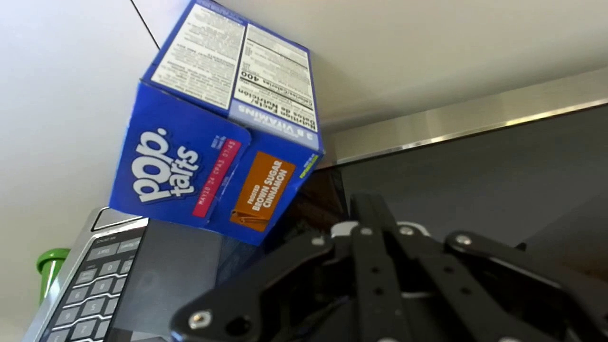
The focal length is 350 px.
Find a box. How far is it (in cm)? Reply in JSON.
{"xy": [222, 146], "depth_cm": 18.1}
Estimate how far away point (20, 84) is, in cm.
29.6
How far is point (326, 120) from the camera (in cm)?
34.6
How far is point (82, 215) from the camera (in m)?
0.401
